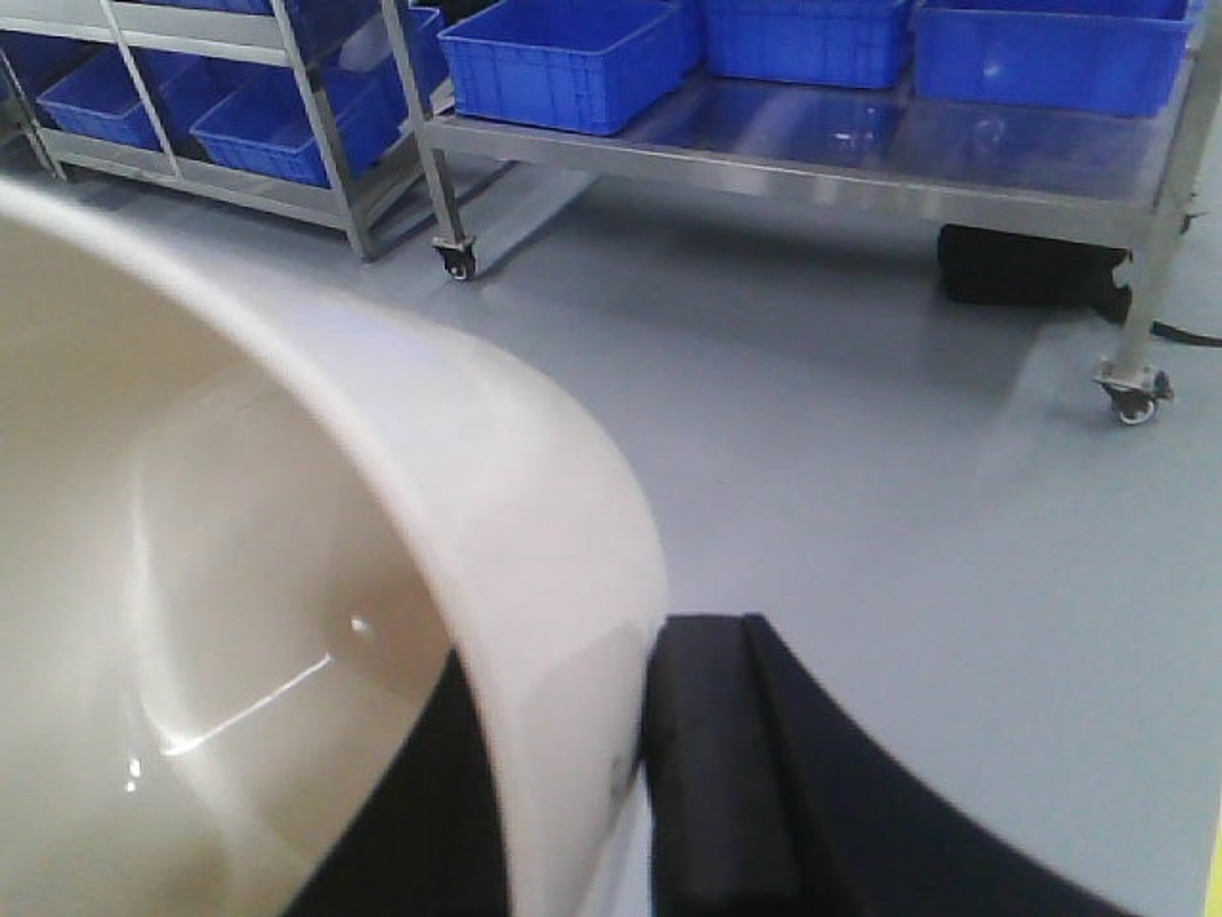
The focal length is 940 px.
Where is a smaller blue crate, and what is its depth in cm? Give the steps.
Location: (569, 65)
Edge pixels: (451, 67), (680, 67)
Size in the image = 680 − 451 = 229 px
Real size ≈ 46.9 cm
Distance = focal length × real size / size in the image = 940 × 46.9 / 229 = 192.5 cm
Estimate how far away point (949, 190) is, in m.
1.496
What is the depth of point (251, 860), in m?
0.170
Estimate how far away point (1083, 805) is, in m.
1.128
